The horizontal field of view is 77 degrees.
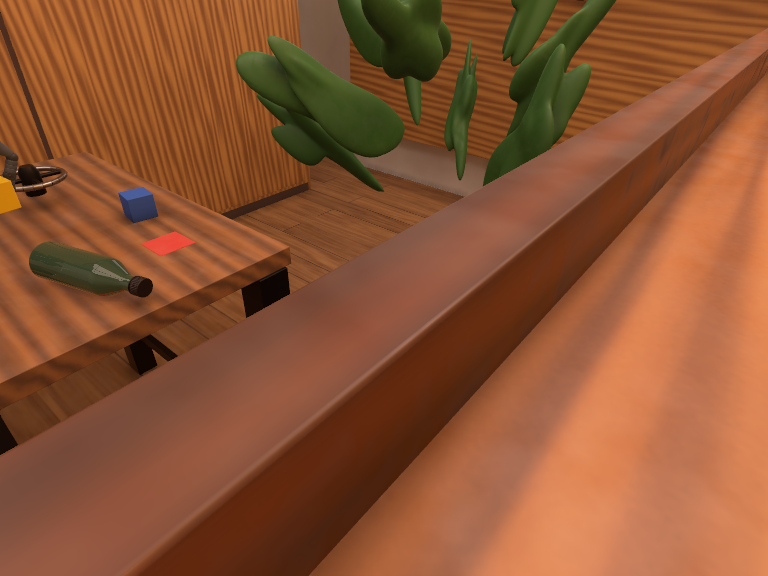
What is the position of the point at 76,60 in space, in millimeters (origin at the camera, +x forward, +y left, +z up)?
(1989, 1275, 944)

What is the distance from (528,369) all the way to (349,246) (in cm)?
247.8

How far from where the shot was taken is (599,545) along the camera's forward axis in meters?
0.127

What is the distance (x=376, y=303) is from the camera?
0.430 feet

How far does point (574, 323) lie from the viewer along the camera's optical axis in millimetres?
208

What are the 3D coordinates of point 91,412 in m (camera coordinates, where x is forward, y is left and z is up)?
(0.097, 0.059, -0.025)

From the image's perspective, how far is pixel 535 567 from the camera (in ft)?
0.400

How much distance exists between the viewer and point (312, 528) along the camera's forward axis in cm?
11.2

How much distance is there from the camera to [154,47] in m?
2.205

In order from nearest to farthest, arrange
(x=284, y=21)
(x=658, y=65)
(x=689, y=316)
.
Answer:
(x=689, y=316)
(x=658, y=65)
(x=284, y=21)

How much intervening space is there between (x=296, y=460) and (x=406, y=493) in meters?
0.055

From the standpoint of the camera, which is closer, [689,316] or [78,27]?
[689,316]

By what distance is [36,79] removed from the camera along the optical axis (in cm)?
190.8

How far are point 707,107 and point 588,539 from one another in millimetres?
387

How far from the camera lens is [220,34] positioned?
2.424 m

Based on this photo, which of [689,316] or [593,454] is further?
[689,316]

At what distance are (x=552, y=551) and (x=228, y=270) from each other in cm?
82.1

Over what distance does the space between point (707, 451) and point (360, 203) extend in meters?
3.050

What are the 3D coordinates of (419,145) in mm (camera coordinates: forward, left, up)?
(3323, -246, 987)

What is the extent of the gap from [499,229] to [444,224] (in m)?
0.020

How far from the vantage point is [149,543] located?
0.247ft

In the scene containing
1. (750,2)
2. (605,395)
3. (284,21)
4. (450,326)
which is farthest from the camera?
(284,21)

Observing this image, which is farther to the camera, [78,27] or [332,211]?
[332,211]
